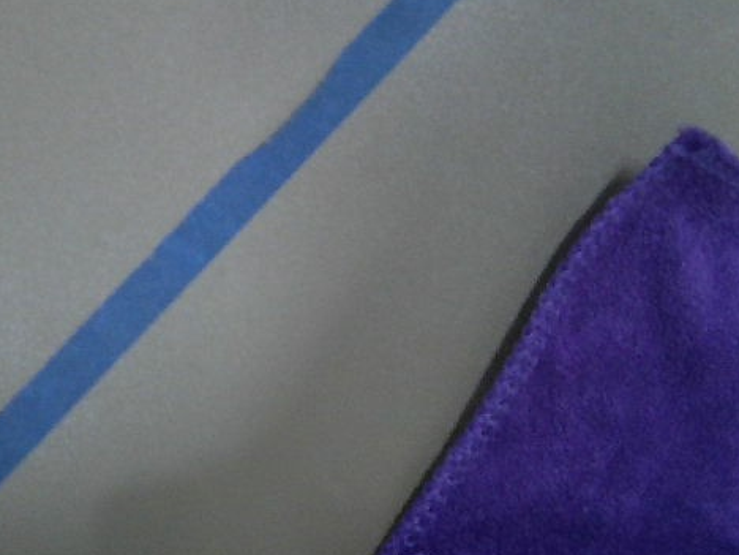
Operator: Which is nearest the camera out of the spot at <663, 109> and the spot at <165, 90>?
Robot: spot at <165, 90>
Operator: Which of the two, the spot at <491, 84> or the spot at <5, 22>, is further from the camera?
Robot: spot at <491, 84>
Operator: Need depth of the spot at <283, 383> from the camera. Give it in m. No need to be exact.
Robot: 0.15
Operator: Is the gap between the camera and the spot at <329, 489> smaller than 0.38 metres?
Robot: Yes.
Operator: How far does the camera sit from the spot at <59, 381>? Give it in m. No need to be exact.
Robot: 0.14
